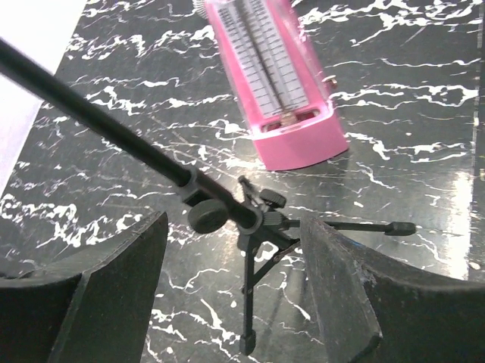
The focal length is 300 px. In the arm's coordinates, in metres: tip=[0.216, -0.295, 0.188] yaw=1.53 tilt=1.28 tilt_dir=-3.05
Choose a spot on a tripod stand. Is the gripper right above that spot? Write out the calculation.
Tripod stand: pixel (258, 217)
Spot straight below the gripper: (286, 250)
Offset right in the image ≈ -0.007 m
Offset up in the image ≈ 0.018 m
Image right, in the arm's axes = (cos(yaw), sin(yaw)) = (cos(1.53), sin(1.53)) = (0.041, 0.999)
Image up, in the arm's axes = (-sin(yaw), cos(yaw)) = (-0.999, 0.041)
Move = offset right · image right + offset up · image up = -0.007 · (0.041, 0.999) + 0.018 · (-0.999, 0.041) = (-0.018, -0.006) m
Goal = tip + move = (0.216, -0.295) + (-0.018, -0.006) = (0.198, -0.301) m
Distance to move = √((-0.018)² + (-0.006)²) = 0.019 m
Lined up (within 0.02 m)? 0.019 < 0.02, so yes
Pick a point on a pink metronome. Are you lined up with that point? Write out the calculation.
Pink metronome: pixel (273, 69)
Spot straight below the gripper: (286, 250)
Offset right in the image ≈ 0.014 m (measured in the arm's xy plane; from this camera angle, the point appears left of the landing spot)
Offset up in the image ≈ 0.130 m
Image right, in the arm's axes = (cos(yaw), sin(yaw)) = (cos(1.53), sin(1.53)) = (0.041, 0.999)
Image up, in the arm's axes = (-sin(yaw), cos(yaw)) = (-0.999, 0.041)
Move = offset right · image right + offset up · image up = 0.014 · (0.041, 0.999) + 0.130 · (-0.999, 0.041) = (-0.129, 0.019) m
Goal = tip + move = (0.216, -0.295) + (-0.129, 0.019) = (0.087, -0.276) m
Distance to move = √((-0.129)² + 0.019²) = 0.130 m
Lined up (within 0.02 m)? 0.130 ≥ 0.02, so no
